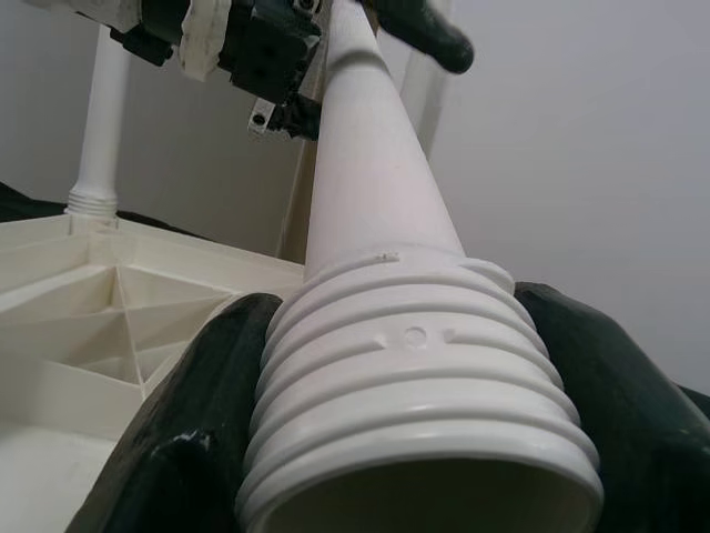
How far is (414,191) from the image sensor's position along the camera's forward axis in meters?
0.096

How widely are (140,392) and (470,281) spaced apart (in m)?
0.219

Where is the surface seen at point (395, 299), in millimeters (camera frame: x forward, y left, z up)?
(61, -5, -5)

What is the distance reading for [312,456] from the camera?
0.052 m

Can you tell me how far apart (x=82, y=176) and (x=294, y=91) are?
1.453ft

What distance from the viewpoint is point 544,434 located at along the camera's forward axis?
0.177 ft

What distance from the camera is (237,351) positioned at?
6.7 centimetres

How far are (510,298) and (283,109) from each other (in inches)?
7.34

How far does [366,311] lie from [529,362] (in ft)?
0.076

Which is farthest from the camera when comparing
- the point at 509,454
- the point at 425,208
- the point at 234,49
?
the point at 234,49

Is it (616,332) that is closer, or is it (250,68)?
(616,332)

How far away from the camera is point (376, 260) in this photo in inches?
2.68

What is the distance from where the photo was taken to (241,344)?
0.069 meters

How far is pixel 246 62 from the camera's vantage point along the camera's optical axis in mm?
192

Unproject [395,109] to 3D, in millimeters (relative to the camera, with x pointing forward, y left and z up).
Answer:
(147, -13, 50)

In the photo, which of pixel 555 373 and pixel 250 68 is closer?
pixel 555 373

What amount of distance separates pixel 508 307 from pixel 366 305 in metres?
0.023

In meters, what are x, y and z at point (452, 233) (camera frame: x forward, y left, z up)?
(0.090, -0.019, 0.005)

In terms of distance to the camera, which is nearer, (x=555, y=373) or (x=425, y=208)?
(x=555, y=373)

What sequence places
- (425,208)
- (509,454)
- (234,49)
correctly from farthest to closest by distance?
(234,49)
(425,208)
(509,454)

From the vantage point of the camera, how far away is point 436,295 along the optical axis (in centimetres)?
6.1

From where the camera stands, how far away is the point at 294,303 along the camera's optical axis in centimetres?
7.3

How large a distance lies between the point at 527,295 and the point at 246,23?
162mm
